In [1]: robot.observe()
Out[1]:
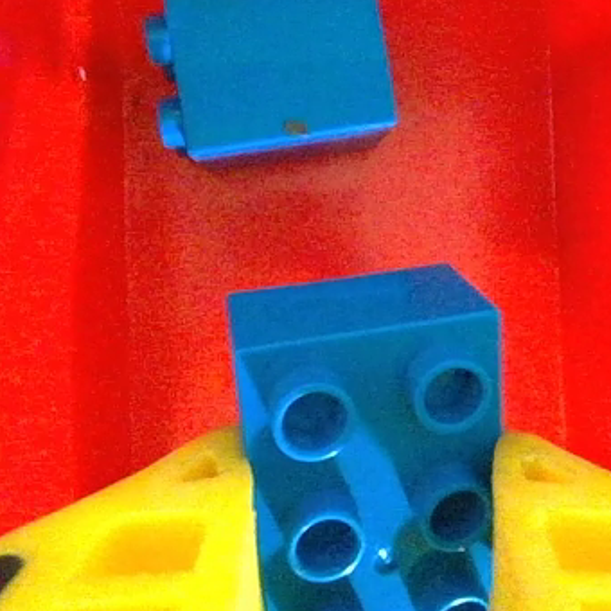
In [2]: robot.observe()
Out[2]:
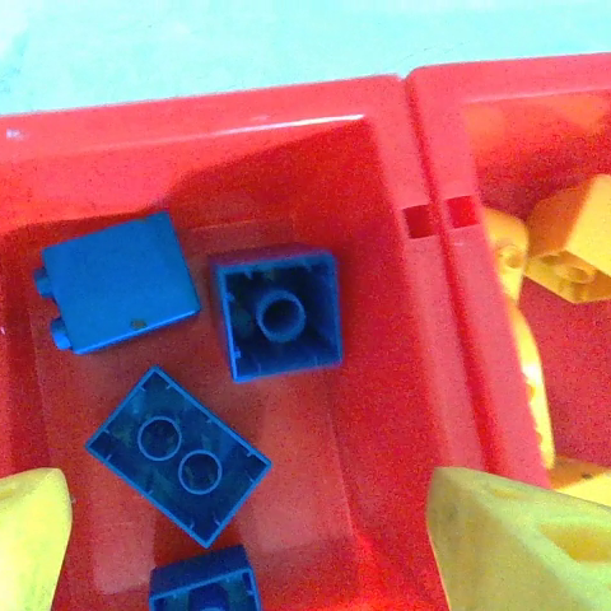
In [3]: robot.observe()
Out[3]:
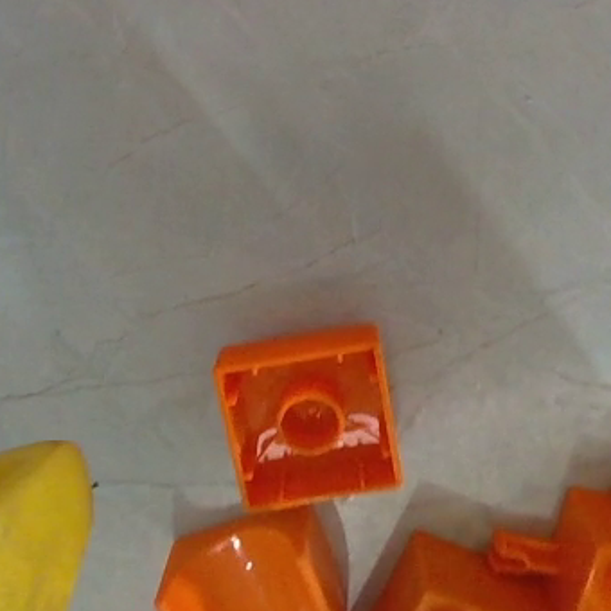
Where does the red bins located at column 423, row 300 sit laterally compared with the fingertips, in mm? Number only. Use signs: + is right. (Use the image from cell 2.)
38

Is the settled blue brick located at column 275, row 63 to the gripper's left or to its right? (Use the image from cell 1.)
left

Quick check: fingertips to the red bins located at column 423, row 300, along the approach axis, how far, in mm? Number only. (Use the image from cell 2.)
29

